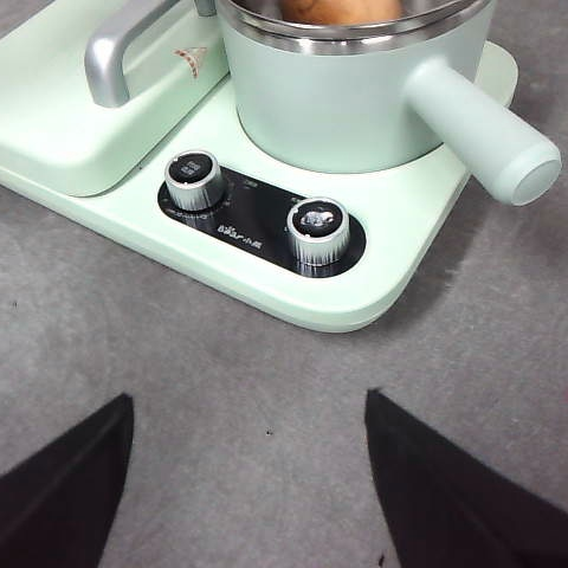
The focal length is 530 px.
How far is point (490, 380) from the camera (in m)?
0.292
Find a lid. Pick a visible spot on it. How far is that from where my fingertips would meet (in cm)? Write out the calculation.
Where the fingertips would meet: at (250, 410), depth ≈ 12.3 cm
Lid: at (427, 18), depth ≈ 24.8 cm
Forward = object depth − fingertip depth = 24.8 − 12.3 = 12.5 cm
Right of the fingertips ≈ 8.3 cm
Down from the fingertips ≈ -15.2 cm
Total distance = √(forward² + right² + down²) = √(12.5² + 8.3² + (-15.2)²) = 21.4 cm
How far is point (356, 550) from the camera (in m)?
0.254
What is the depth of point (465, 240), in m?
0.346
